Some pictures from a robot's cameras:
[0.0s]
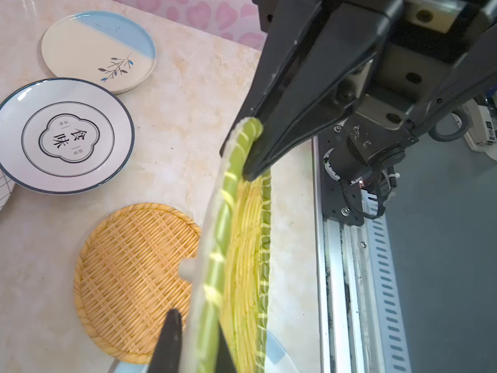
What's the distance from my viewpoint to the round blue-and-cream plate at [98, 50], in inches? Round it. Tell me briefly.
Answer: 18 in from the camera.
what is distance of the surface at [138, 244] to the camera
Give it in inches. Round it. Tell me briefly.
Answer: Looks like 14 in.
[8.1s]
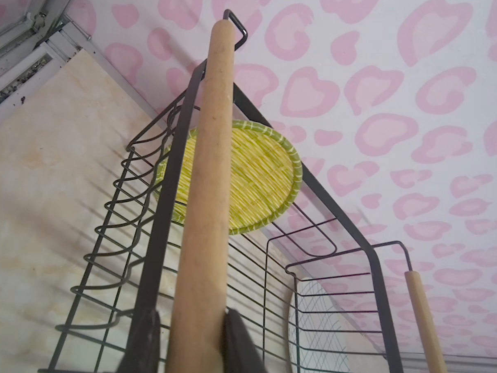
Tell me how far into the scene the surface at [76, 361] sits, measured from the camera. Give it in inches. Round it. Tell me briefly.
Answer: 9 in from the camera.
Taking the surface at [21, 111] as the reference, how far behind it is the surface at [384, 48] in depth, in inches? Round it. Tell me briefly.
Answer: Roughly 5 in.
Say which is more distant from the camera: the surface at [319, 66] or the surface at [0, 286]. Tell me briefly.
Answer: That would be the surface at [319, 66].
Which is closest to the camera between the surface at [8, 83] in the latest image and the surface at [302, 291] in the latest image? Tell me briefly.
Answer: Closer: the surface at [8, 83] in the latest image
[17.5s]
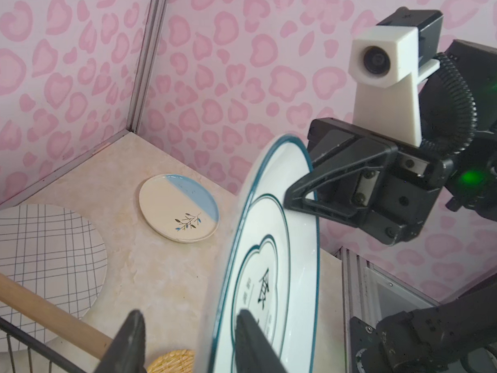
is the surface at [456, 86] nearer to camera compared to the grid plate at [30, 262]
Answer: yep
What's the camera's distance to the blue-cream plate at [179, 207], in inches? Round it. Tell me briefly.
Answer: I'd estimate 26 in.
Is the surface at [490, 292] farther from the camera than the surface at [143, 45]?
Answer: nope
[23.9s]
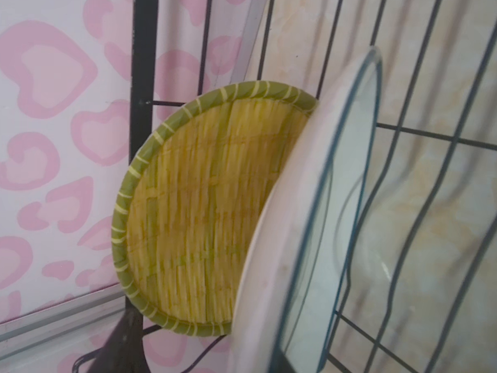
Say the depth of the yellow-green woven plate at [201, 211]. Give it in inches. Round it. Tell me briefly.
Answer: Maybe 7 in.
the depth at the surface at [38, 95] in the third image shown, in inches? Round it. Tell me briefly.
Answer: The depth is 17 in.
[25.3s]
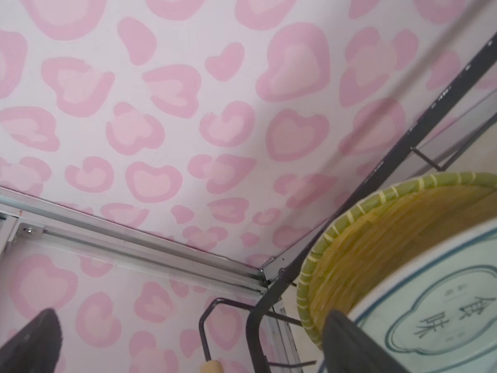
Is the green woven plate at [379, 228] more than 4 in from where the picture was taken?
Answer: yep
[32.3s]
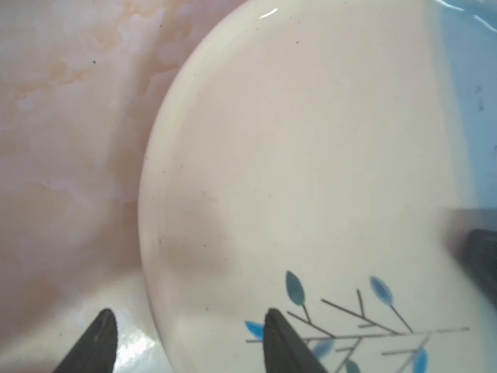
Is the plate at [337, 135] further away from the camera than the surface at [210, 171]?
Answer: yep
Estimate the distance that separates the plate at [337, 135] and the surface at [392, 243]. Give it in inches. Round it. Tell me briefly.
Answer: approx 2 in
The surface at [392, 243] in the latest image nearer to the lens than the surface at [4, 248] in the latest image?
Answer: nope
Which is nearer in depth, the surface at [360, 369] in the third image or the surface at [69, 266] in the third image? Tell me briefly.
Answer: The surface at [69, 266] in the third image, it seems.
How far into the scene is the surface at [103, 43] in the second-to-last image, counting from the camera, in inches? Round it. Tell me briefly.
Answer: Estimated at 8 in.
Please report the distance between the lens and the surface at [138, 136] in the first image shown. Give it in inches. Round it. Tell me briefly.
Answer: I'd say 17 in.
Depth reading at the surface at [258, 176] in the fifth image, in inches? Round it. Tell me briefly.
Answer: It's about 14 in away.
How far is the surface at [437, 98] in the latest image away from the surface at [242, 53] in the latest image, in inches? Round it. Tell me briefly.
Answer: Looks like 4 in.
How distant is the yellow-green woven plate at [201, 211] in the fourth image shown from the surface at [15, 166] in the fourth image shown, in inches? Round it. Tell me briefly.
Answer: Roughly 7 in in a straight line.
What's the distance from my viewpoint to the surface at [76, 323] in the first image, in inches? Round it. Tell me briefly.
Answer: Somewhere near 12 in.
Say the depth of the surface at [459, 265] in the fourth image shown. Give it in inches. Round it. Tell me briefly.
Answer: The surface at [459, 265] in the fourth image shown sits about 8 in away.
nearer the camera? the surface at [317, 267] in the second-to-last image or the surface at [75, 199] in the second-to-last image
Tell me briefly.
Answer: The closer one is the surface at [317, 267] in the second-to-last image.
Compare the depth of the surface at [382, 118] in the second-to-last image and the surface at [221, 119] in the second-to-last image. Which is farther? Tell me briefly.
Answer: Looks like the surface at [382, 118] in the second-to-last image.
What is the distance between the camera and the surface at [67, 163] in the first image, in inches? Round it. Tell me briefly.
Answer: It's roughly 14 in from the lens.
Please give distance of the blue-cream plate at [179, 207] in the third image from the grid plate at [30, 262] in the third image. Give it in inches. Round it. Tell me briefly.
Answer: About 13 in apart.
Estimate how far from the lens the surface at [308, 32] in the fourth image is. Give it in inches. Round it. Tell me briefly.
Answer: Around 9 in.
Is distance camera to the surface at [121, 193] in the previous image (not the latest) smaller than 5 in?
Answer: nope
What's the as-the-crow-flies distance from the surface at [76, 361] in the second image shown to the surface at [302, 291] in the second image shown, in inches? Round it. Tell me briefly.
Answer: I'd say 18 in.
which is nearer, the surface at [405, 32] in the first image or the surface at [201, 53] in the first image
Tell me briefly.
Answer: The surface at [405, 32] in the first image is the nearer one.
